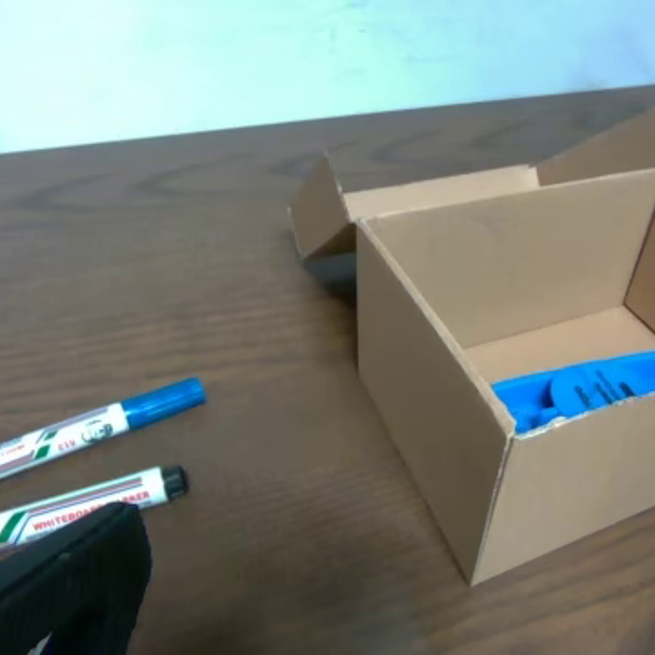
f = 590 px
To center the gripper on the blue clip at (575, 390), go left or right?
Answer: Right!
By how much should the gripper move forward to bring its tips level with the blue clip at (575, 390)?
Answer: 6.9 in.
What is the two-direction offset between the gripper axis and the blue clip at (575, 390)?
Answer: 3.1 in to the right, 3.2 in down.
